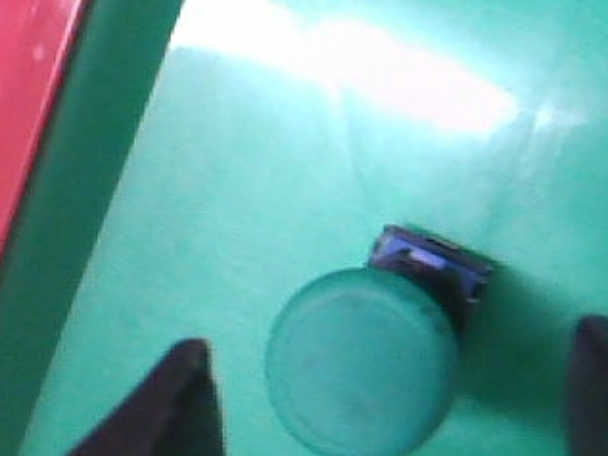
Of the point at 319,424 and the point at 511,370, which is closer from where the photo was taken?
the point at 319,424

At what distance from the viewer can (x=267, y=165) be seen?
265mm

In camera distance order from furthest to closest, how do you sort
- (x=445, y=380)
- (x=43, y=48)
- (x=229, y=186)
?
(x=229, y=186)
(x=43, y=48)
(x=445, y=380)

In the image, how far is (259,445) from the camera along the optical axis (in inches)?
10.68

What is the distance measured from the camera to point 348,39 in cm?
25.7

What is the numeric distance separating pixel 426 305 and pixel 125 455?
0.104 meters

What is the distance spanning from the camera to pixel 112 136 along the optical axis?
26.8cm

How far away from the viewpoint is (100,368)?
0.922 feet

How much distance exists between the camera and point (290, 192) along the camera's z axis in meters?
0.264

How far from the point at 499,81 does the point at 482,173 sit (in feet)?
0.083

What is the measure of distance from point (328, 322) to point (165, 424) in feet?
0.313

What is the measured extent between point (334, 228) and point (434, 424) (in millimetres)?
87

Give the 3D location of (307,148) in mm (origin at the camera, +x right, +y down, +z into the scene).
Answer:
(1, -22, 262)

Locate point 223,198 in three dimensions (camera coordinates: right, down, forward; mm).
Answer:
(-23, -8, 269)

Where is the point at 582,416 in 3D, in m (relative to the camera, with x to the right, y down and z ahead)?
(0.030, 0.020, 0.102)

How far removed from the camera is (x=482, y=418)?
0.255 m

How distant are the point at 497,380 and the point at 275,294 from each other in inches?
2.56

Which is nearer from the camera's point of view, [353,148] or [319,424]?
[319,424]

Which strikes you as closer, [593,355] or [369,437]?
[593,355]

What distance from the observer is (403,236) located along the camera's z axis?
24.3 centimetres

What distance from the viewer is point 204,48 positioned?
0.875 ft

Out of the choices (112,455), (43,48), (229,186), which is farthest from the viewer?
(229,186)

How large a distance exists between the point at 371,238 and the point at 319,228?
1.5cm
